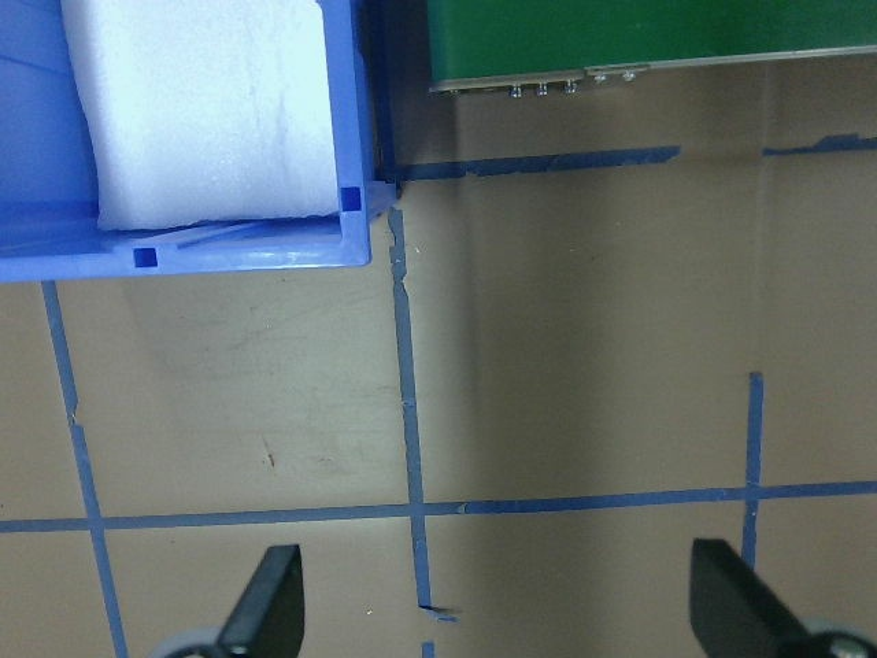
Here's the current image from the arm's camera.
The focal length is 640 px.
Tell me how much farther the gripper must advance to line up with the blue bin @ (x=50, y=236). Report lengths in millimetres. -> 202
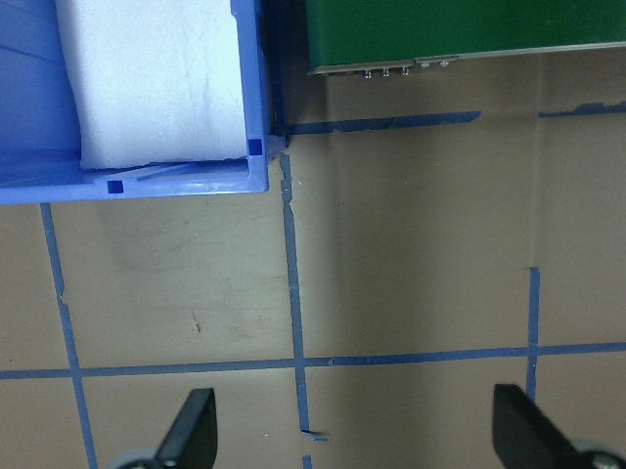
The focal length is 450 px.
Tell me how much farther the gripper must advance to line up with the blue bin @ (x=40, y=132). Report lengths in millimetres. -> 213
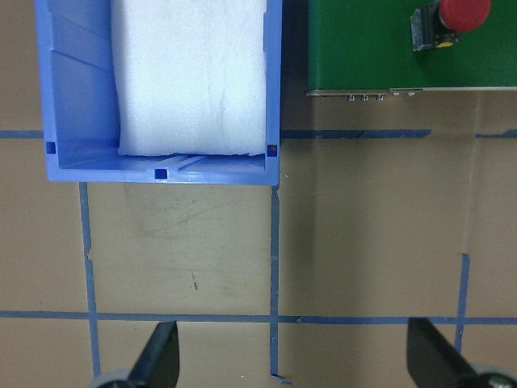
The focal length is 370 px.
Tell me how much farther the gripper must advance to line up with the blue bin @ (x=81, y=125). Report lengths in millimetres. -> 210
